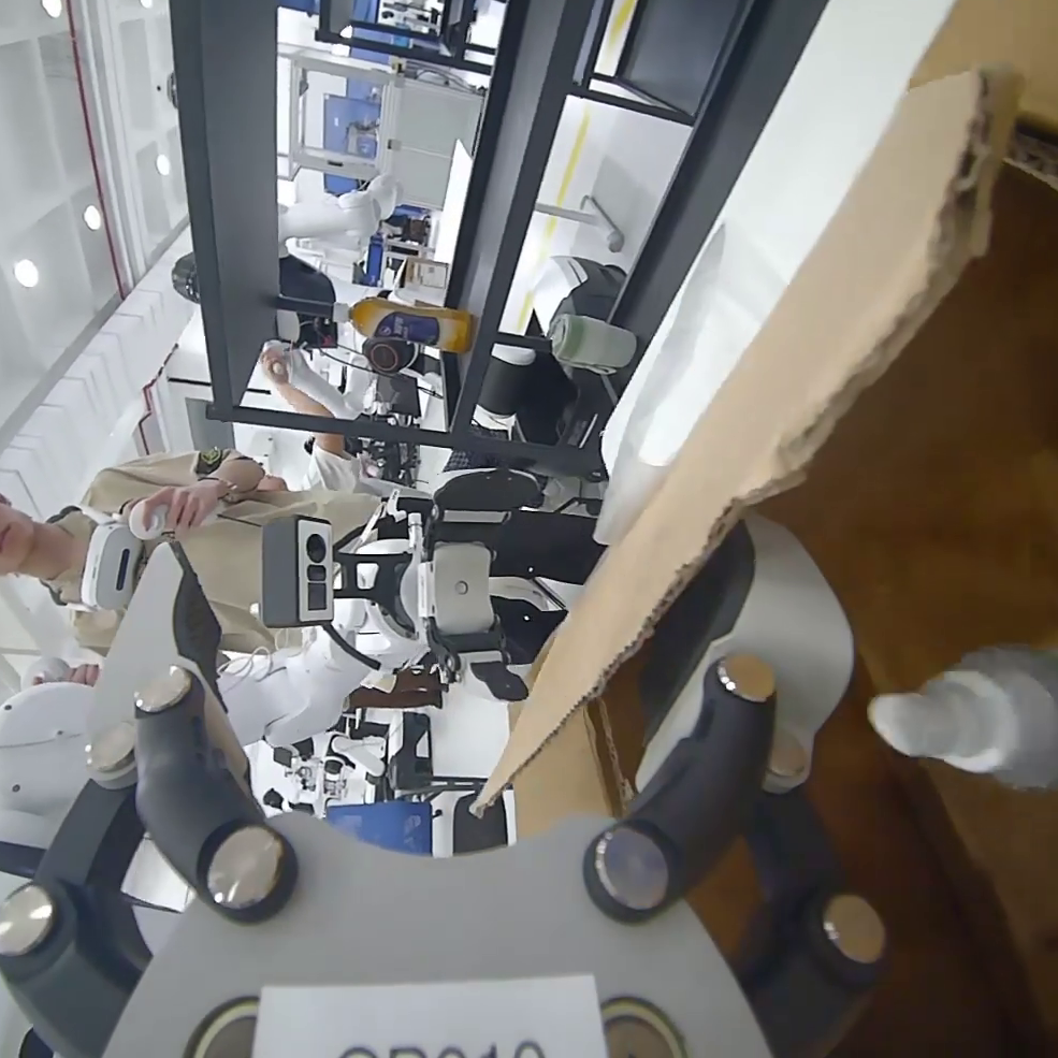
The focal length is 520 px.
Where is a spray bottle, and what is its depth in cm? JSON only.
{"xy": [1006, 730], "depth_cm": 11.7}
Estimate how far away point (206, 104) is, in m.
0.453
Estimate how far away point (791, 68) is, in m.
0.619
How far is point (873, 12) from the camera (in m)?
0.273
